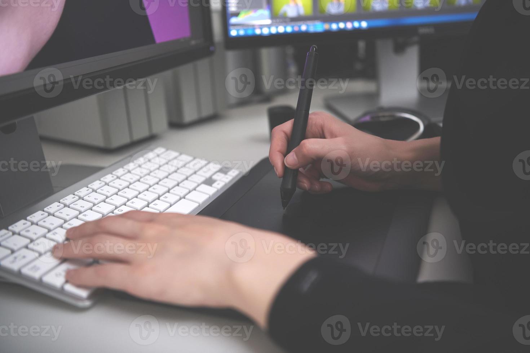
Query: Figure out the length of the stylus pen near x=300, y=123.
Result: ~15.0 centimetres
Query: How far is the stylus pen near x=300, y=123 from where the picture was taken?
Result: ~56.4 centimetres
